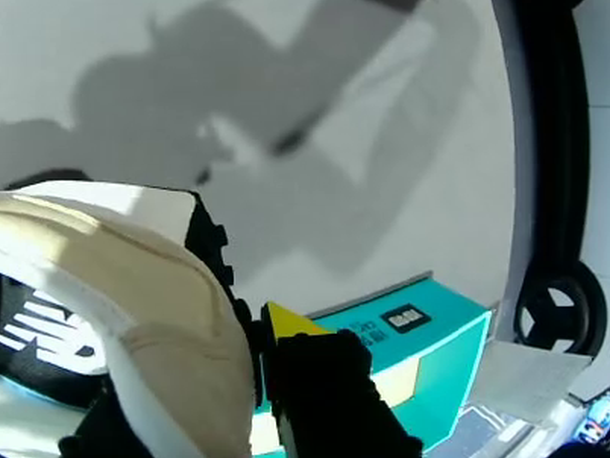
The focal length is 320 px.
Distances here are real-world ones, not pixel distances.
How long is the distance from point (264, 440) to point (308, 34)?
2.054ft

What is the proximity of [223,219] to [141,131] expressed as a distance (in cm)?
13.6

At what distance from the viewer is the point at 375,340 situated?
1.251 ft

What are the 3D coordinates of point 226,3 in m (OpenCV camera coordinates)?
(-0.082, -0.259, 0.296)

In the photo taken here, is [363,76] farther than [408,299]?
No

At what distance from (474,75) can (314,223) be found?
0.397m

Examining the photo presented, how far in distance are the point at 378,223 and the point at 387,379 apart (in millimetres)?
308

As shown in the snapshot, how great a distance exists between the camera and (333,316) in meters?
0.443

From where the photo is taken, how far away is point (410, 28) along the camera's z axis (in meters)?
0.397

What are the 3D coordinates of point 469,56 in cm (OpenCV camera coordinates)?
(30.7, -28.7, 45.7)

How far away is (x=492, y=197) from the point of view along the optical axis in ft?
1.793

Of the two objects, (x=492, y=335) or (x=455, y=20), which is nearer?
(x=455, y=20)

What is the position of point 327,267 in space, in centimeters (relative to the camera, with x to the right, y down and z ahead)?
(3.0, 5.2, 42.9)

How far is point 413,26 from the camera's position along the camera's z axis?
399 millimetres

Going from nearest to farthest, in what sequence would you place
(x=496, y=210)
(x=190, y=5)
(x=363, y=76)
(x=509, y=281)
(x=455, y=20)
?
(x=190, y=5), (x=363, y=76), (x=455, y=20), (x=496, y=210), (x=509, y=281)

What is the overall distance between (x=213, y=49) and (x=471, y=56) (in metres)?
0.445

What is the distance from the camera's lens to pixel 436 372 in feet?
1.716

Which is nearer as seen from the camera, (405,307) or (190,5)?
(190,5)

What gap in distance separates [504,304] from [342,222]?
21.73 inches

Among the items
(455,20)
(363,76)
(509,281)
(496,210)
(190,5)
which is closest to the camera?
(190,5)

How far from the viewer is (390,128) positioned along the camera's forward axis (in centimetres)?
41.8

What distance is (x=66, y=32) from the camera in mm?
232

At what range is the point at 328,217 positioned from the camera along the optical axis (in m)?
0.411
